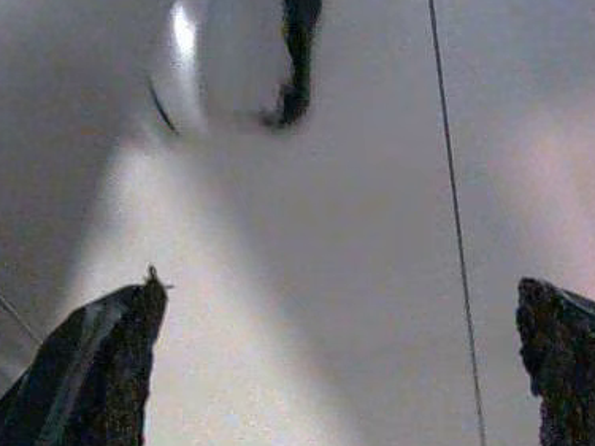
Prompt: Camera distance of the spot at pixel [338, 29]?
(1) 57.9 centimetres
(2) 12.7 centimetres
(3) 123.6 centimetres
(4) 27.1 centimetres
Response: 1

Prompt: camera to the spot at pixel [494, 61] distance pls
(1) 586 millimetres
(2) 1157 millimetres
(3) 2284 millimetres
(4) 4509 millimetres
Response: 1

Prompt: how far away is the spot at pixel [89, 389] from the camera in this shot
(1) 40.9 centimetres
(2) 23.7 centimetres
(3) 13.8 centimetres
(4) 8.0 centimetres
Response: 4

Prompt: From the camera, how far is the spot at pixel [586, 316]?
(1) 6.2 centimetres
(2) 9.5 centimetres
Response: 2

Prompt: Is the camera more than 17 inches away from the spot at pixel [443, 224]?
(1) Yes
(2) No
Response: 1

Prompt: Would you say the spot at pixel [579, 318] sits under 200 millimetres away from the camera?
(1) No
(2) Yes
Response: 2

